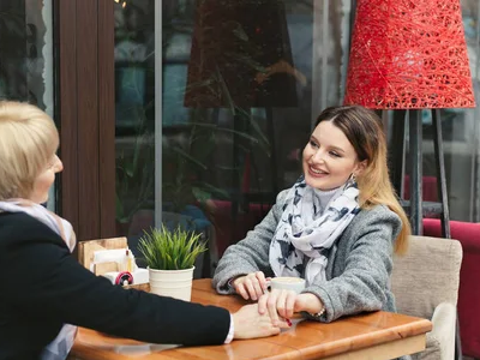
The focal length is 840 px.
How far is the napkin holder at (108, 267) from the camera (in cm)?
209.8
